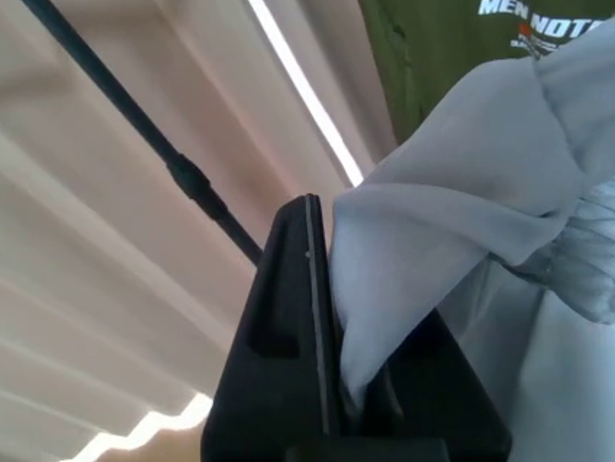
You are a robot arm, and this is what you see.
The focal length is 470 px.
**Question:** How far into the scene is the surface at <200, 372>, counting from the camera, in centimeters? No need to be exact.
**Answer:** 127 centimeters

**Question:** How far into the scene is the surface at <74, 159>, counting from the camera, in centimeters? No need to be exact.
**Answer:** 71 centimeters

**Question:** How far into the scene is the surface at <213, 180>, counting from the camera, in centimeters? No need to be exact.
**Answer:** 80 centimeters

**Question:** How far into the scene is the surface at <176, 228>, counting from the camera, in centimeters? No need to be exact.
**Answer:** 87 centimeters

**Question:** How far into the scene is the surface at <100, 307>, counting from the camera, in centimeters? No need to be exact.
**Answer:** 99 centimeters

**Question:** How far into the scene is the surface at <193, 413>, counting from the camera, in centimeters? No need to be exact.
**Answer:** 140 centimeters

